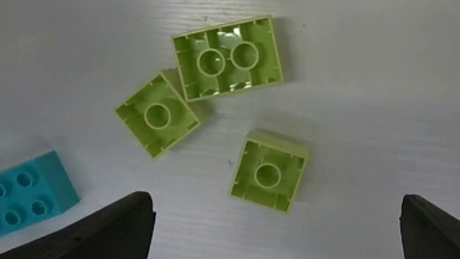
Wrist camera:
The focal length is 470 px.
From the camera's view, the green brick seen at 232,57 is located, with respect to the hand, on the left.
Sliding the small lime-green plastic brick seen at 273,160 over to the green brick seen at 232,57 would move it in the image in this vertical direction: up.
